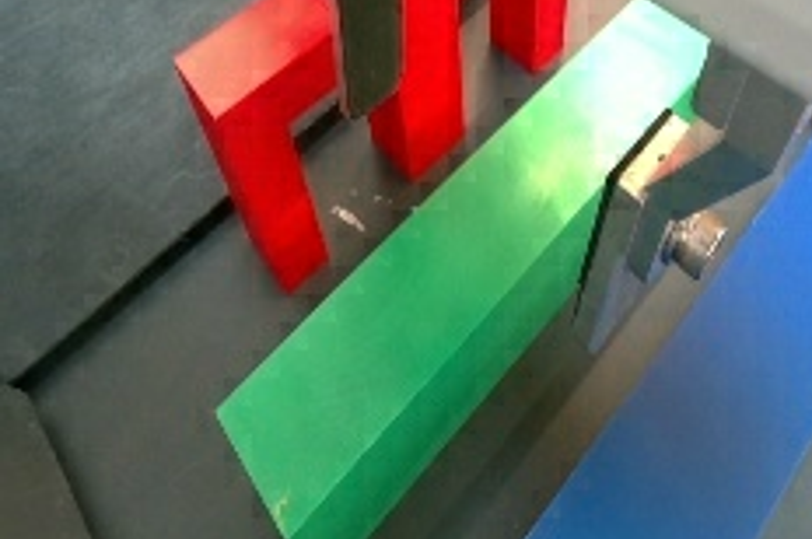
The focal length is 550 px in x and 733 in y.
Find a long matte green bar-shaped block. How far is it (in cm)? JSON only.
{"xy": [351, 411], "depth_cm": 14.7}
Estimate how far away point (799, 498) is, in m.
0.16
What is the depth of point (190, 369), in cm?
20.0
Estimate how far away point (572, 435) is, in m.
0.18
